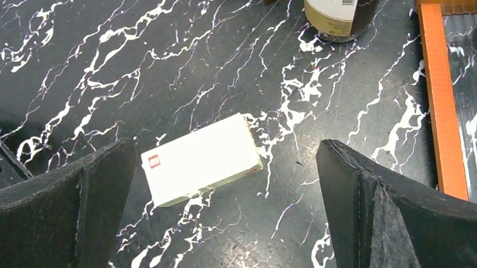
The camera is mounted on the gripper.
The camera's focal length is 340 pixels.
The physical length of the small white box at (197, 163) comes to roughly 11.2 cm.
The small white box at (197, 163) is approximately 5.8 cm in width.
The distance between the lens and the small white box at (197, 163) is 32.6 cm.
